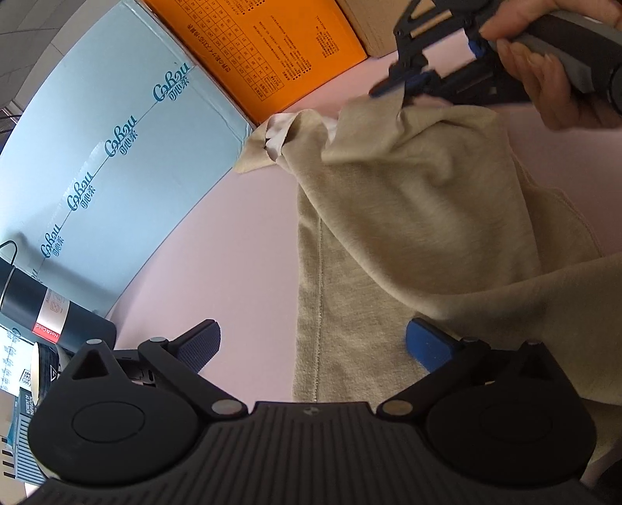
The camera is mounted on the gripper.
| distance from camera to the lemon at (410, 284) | Not in frame. |
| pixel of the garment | (408, 233) |
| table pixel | (233, 241) |
